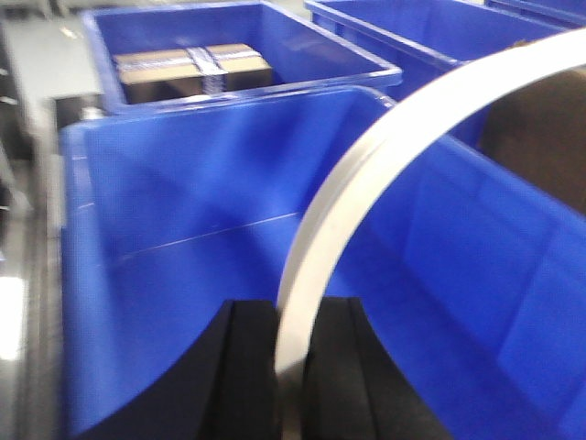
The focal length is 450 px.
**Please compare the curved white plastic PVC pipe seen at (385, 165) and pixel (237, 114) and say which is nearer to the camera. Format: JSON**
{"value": "curved white plastic PVC pipe seen at (385, 165)"}

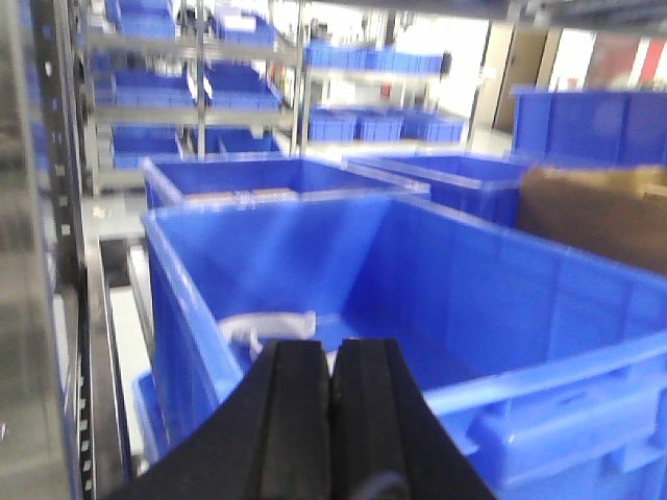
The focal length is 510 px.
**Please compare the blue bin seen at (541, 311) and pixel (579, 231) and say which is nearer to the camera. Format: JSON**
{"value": "blue bin seen at (541, 311)"}

